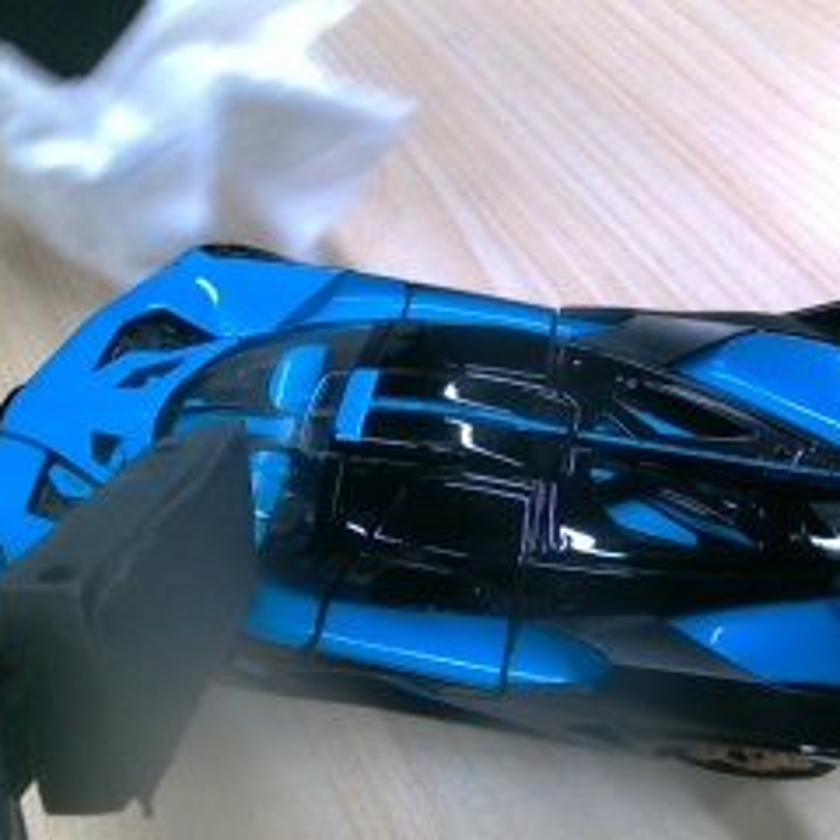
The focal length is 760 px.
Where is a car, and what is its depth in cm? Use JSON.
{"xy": [554, 481], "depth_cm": 9.8}
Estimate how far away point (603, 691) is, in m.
0.092
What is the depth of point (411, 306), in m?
0.123
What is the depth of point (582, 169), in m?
0.179
